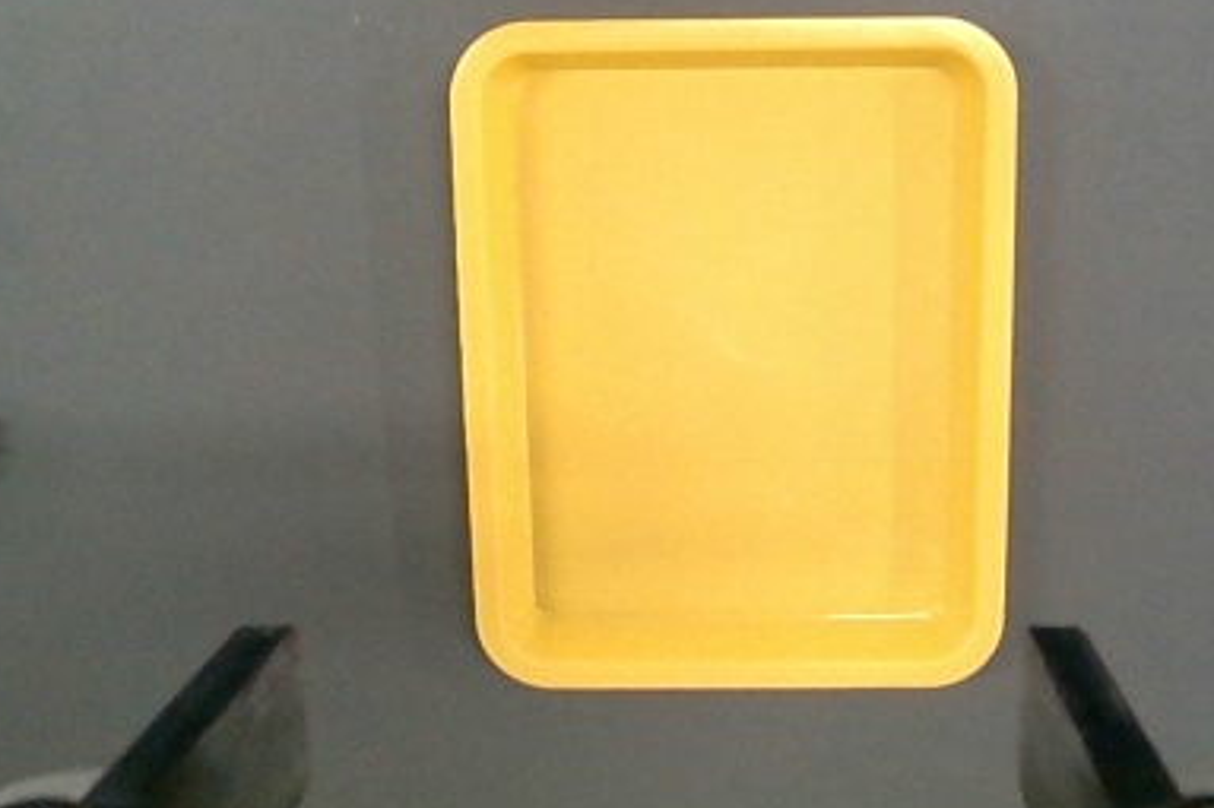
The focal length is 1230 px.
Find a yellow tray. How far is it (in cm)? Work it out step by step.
Location: (733, 226)
Endpoints: (735, 20), (735, 686)
Apparent size = 686 - 20 = 666 px
Real size ~ 33.6 cm
Depth = focal length * real size / apparent size = 1230 * 33.6 / 666 = 62.1 cm
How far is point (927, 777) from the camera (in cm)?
65.6
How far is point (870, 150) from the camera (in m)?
0.605
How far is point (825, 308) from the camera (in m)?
0.617
